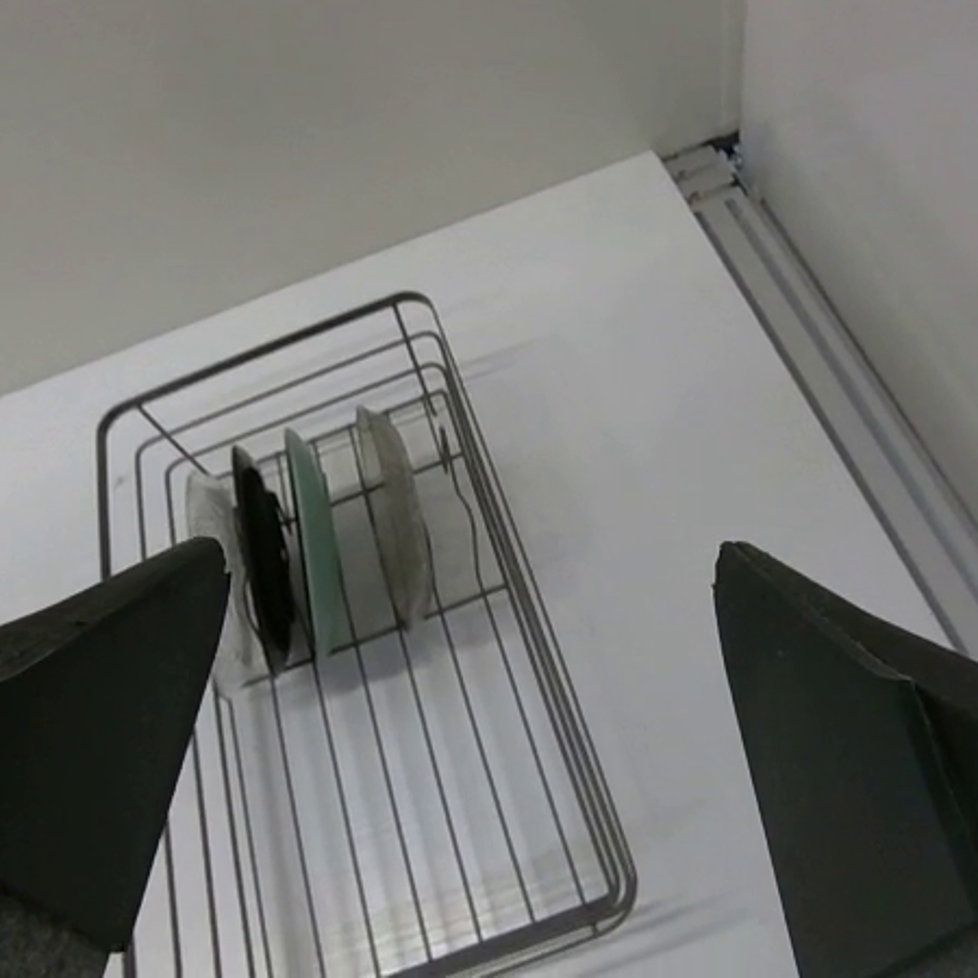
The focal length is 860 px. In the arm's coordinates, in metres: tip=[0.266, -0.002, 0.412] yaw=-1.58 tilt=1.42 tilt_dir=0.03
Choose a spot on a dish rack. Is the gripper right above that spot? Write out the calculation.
Dish rack: pixel (390, 809)
Going straight down, the gripper lands at: (659, 837)
Offset right in the picture ≈ -0.161 m
Offset up in the picture ≈ 0.019 m
Picture right, in the arm's axes = (cos(yaw), sin(yaw)) = (cos(-1.58), sin(-1.58)) = (-0.009, -1.000)
Picture up, in the arm's axes = (-sin(yaw), cos(yaw)) = (1.000, -0.009)
Move = offset right × picture right + offset up × picture up = -0.161 × (-0.009, -1.000) + 0.019 × (1.000, -0.009) = (0.020, 0.161) m
Goal = tip + move = (0.266, -0.002) + (0.020, 0.161) = (0.286, 0.159) m
Length of the move = √(0.020² + 0.161²) = 0.162 m
Lined up (within 0.02 m)? 0.162 ≥ 0.02, so no
